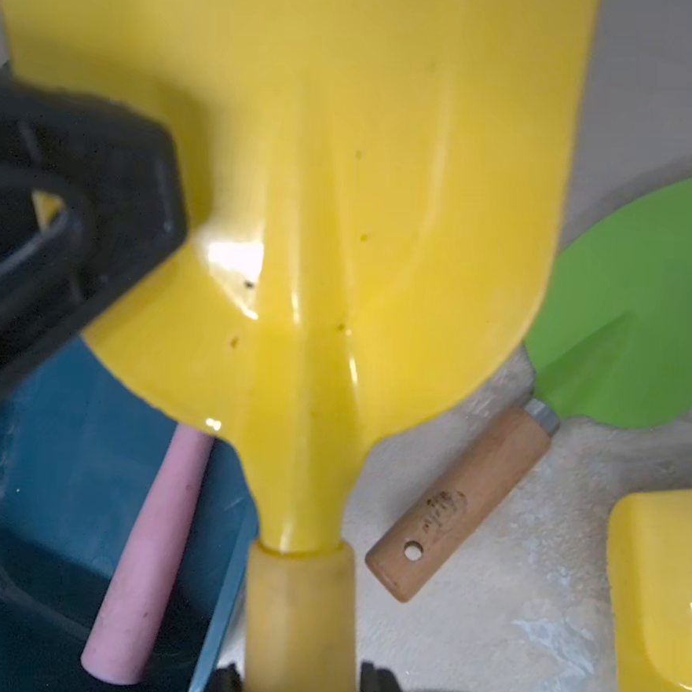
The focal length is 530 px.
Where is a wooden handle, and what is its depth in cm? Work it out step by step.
Location: (463, 496)
Edge pixels: (382, 583), (535, 420)
Span in pixels = √((535 − 382)² + (583 − 420)²) = 224 px
Real span ≈ 8.1 cm
Depth = focal length × real span / span in pixels = 530 × 8.1 / 224 = 19.2 cm
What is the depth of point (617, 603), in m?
0.192
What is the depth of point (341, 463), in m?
0.086
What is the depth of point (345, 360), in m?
0.086
